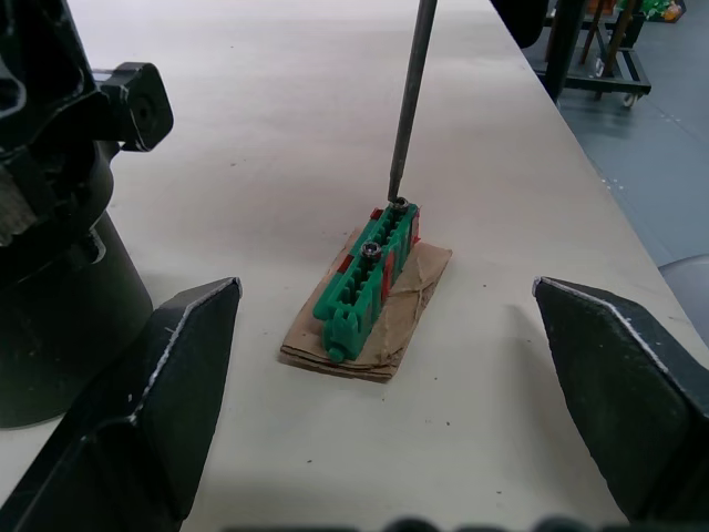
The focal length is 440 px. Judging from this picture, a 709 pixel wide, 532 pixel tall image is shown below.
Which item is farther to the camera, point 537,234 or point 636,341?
point 537,234

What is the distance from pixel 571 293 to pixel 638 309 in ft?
0.047

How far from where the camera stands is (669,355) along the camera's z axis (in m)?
0.064

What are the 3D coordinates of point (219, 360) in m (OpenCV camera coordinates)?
(-0.028, 0.019, 0.090)

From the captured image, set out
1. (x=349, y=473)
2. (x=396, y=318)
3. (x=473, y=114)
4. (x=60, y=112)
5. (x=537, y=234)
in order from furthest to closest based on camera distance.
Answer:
(x=473, y=114) > (x=537, y=234) > (x=396, y=318) > (x=349, y=473) > (x=60, y=112)

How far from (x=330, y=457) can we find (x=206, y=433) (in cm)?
2.4

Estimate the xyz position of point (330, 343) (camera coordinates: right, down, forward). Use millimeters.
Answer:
(-5, 17, 96)

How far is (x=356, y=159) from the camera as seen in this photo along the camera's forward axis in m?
0.165

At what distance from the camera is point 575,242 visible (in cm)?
13.0

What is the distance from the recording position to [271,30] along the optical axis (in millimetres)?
280

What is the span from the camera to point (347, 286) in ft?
0.329

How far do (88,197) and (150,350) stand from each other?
29 millimetres

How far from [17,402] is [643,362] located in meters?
0.110

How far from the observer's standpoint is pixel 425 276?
0.381 feet

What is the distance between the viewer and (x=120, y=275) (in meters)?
0.093

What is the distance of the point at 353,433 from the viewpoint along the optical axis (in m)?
0.088

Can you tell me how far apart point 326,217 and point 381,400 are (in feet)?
0.213

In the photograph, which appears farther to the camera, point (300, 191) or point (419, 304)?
point (300, 191)

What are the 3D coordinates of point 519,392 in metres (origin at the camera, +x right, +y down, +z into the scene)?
(0.036, 0.027, 0.095)

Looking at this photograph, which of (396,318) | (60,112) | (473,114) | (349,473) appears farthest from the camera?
(473,114)

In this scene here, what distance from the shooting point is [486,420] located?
90 mm

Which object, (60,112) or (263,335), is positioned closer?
(60,112)
